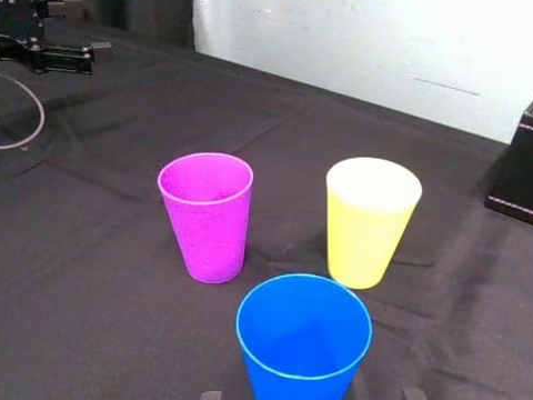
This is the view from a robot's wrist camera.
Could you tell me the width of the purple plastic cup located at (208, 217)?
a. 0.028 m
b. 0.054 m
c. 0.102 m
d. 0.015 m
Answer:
b
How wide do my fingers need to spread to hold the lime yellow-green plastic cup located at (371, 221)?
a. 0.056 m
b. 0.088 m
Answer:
a
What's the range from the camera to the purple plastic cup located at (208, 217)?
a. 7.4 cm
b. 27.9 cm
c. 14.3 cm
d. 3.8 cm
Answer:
b
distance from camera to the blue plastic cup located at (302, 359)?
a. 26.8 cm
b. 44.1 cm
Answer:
a
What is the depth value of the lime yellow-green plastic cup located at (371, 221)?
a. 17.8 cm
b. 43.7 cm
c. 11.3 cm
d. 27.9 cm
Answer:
d
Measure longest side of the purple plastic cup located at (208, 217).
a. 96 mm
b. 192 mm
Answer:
a
